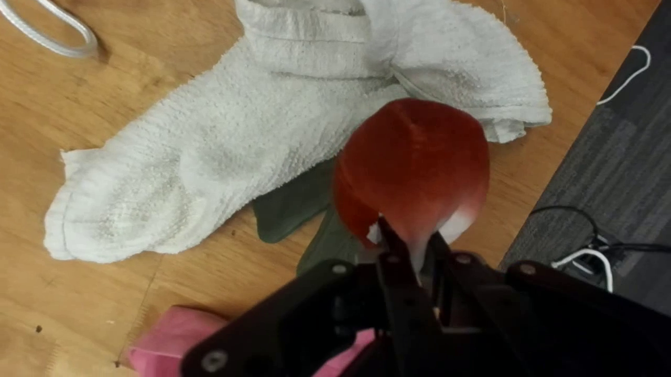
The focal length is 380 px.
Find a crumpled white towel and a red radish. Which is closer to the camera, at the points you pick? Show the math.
Crumpled white towel: at (209, 146), depth ≈ 22.7 cm
Red radish: at (411, 152), depth ≈ 15.5 cm
Comparison: 15.5 < 22.7
Answer: red radish
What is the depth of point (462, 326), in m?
0.11
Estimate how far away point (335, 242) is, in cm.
28.0
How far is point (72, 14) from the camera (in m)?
0.25
